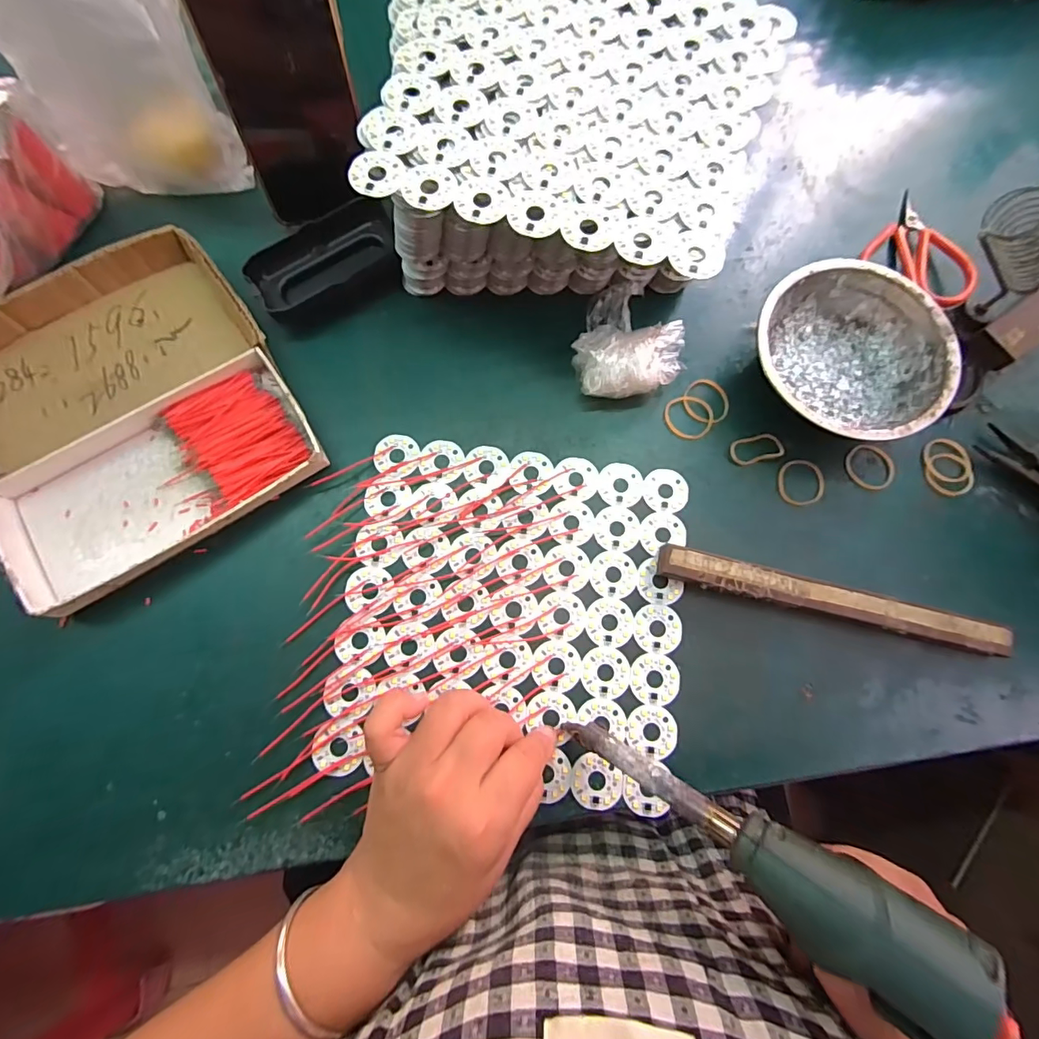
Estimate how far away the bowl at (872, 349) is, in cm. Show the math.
Edges: (757, 349), (961, 349)
Real size ≈ 14.0 cm
Size in pixels = 961 − 757 = 204 px
Focal length ≈ 490 px
Distance = focal length × real size ÷ size in pixels = 490 × 14.0 ÷ 204 = 33.6 cm
